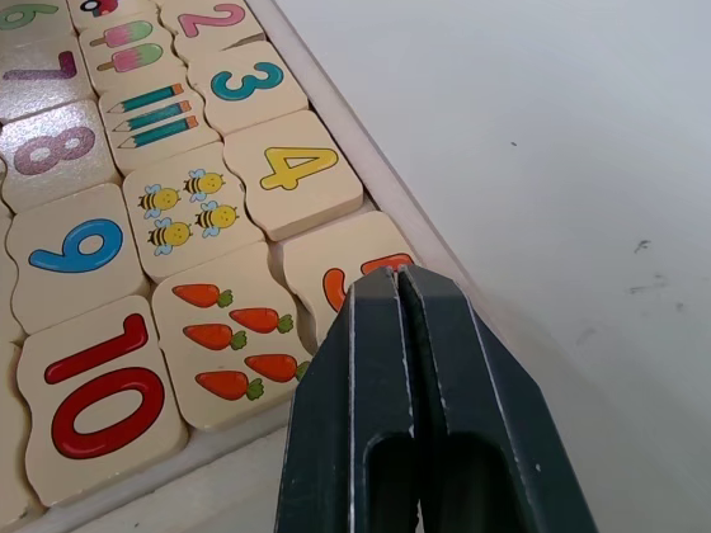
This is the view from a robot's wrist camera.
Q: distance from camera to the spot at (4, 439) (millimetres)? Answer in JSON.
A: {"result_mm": 93}
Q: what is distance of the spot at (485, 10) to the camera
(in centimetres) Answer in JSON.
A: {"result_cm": 16.4}
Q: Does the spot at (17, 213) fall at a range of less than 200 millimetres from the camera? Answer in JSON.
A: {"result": true}
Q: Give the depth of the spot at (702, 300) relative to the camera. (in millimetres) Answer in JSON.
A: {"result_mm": 107}
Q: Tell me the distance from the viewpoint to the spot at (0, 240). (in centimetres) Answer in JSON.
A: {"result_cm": 11.7}
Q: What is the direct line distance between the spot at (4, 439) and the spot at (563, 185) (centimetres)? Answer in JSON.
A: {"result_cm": 13.4}
